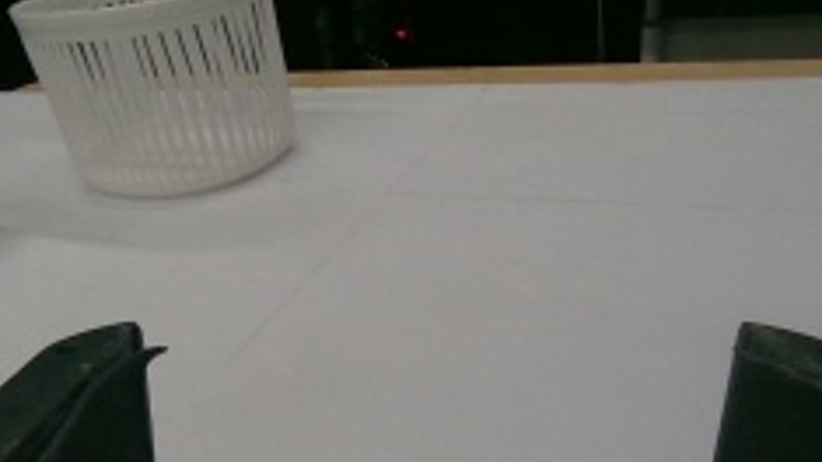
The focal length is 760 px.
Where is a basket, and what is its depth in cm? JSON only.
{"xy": [148, 40], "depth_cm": 33.5}
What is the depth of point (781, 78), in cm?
39.4
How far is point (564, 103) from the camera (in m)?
0.415
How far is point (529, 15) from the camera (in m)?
1.669
